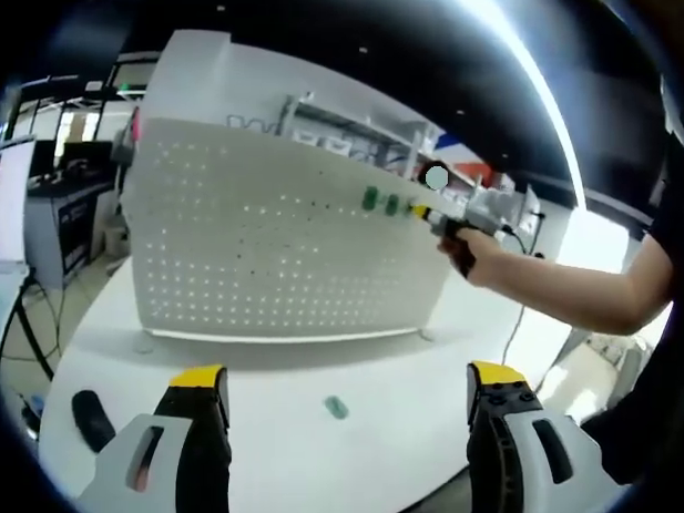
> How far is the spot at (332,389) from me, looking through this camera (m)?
0.366 m
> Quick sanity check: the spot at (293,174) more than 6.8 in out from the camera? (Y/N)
Y
